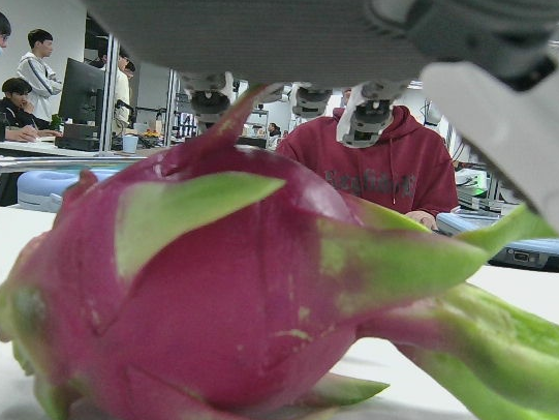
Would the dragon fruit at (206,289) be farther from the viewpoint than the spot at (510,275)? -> No.
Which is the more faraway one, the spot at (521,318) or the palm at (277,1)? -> The spot at (521,318).
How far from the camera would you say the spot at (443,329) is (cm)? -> Roughly 15.4cm.
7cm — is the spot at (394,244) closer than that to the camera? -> No.
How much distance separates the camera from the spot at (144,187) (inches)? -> Roughly 5.2in.
